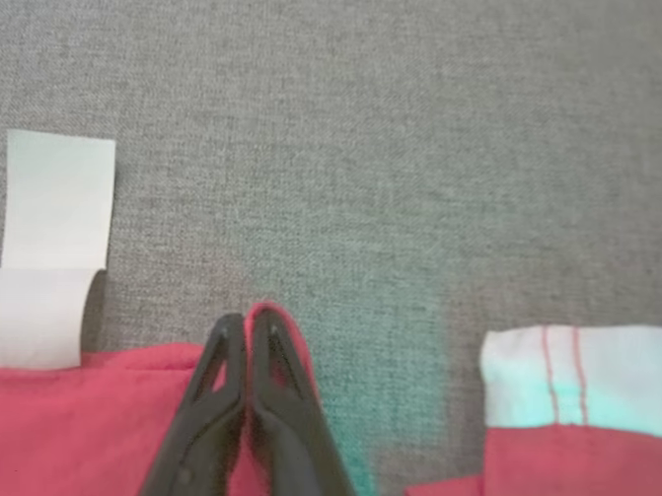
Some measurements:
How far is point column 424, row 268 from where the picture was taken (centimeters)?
The camera is 12.2 cm from point column 424, row 268.

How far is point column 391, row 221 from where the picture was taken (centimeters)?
The camera is 12.6 cm from point column 391, row 221.

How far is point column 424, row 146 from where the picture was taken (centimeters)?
The camera is 13.7 cm from point column 424, row 146.

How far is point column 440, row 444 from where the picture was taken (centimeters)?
The camera is 10.7 cm from point column 440, row 444.

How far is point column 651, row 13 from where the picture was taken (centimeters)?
The camera is 17.5 cm from point column 651, row 13.

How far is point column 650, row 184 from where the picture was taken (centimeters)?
The camera is 14.3 cm from point column 650, row 184.

